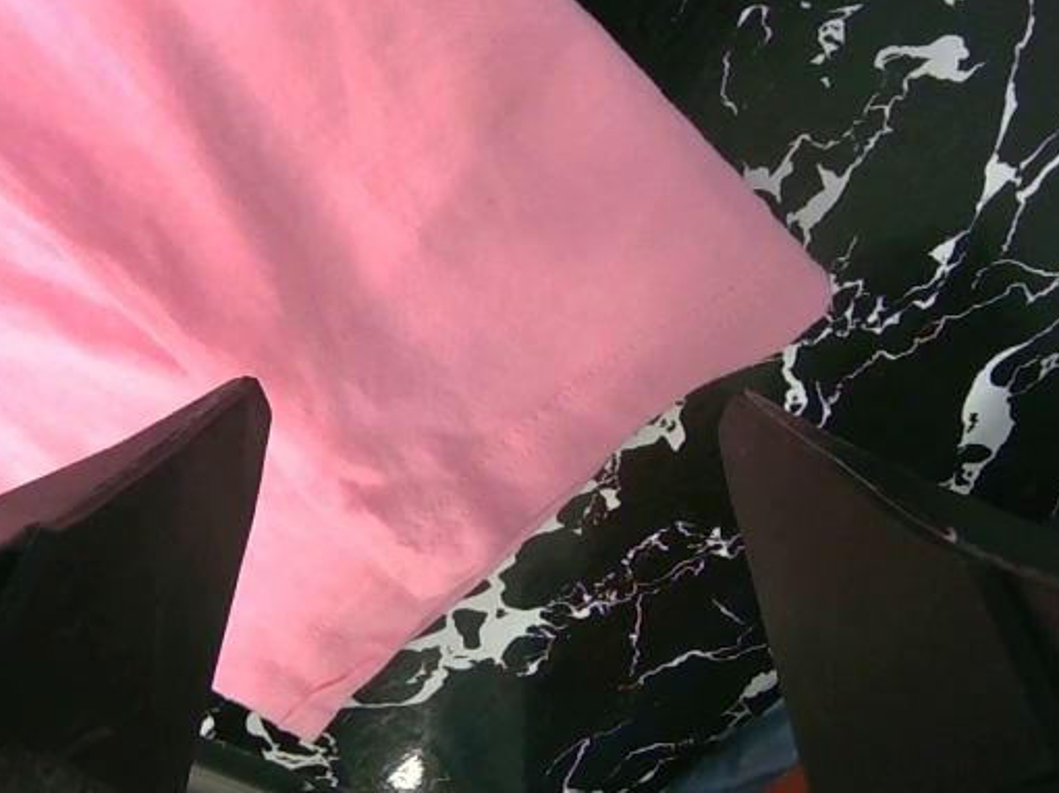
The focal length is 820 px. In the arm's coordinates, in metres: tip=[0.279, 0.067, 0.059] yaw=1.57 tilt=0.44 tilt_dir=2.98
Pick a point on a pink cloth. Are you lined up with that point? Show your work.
Pink cloth: at (204, 98)
Going straight down, the gripper lands at: (475, 313)
Offset right in the image ~ -0.052 m
Offset up in the image ~ 0.050 m
Image right, in the arm's axes = (cos(yaw), sin(yaw)) = (cos(1.57), sin(1.57)) = (0.001, 1.000)
Image up, in the arm's axes = (-sin(yaw), cos(yaw)) = (-1.000, 0.001)
Move = offset right * image right + offset up * image up = -0.052 * (0.001, 1.000) + 0.050 * (-1.000, 0.001) = (-0.050, -0.052) m
Target = tip + move = (0.279, 0.067) + (-0.050, -0.052) = (0.229, 0.015) m
Distance to move = sqrt((-0.050)**2 + (-0.052)**2) = 0.072 m
Lined up (within 0.02 m)? 0.072 >= 0.02, so no
